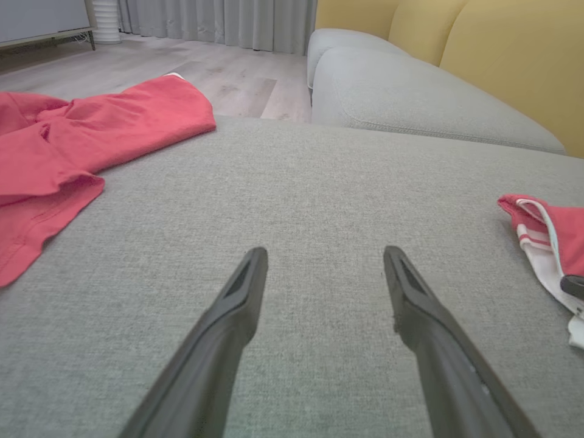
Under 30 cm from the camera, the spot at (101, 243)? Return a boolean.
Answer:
True
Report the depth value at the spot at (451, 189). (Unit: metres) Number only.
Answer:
0.273
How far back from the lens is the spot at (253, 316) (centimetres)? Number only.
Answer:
8.5
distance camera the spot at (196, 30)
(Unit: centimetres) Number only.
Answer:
338.4
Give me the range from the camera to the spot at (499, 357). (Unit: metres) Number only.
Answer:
0.146
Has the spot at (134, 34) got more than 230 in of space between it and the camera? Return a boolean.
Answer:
False
